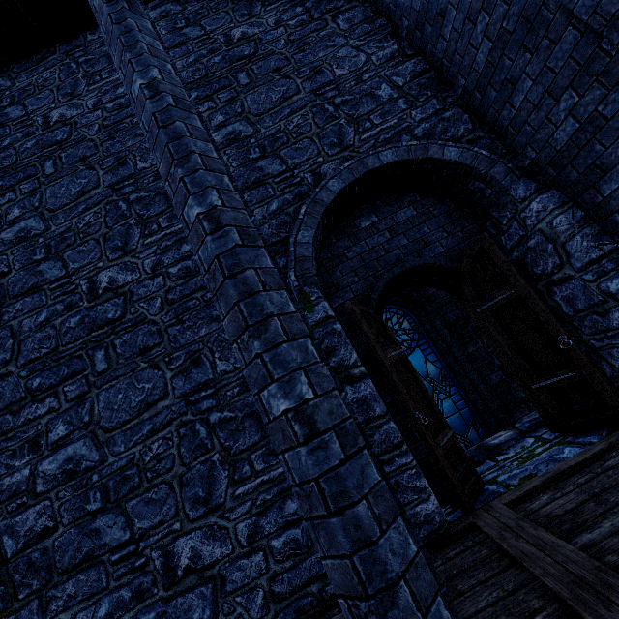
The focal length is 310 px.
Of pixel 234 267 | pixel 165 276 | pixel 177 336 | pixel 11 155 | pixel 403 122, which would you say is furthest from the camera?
pixel 11 155

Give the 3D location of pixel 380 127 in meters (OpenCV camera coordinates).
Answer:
(1.05, -2.70, 4.59)

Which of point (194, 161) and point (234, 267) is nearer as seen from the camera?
point (234, 267)

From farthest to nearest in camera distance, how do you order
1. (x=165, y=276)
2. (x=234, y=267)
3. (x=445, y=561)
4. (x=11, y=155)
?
(x=11, y=155), (x=165, y=276), (x=445, y=561), (x=234, y=267)

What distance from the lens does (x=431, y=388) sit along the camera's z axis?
6266 millimetres

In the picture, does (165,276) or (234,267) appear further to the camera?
(165,276)

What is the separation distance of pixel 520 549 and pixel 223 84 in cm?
694

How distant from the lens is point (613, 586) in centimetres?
171

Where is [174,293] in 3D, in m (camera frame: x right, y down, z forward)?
(-1.79, -0.21, 4.10)

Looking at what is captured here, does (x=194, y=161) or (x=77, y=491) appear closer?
(x=194, y=161)

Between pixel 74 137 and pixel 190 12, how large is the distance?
10.8 feet

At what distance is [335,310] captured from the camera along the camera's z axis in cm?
451

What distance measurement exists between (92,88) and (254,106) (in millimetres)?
3092

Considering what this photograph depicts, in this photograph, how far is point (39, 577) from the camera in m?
3.26

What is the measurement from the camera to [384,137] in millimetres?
4523

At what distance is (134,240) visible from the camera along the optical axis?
4.42 m

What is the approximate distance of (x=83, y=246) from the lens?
4.48 meters

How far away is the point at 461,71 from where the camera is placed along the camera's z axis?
436cm

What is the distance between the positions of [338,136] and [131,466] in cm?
512

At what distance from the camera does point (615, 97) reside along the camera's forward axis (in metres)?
2.94

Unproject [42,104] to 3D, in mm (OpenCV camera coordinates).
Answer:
(-4749, -3633, 5496)

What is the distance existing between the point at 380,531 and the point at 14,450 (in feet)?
14.6

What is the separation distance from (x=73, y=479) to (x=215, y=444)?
167 cm
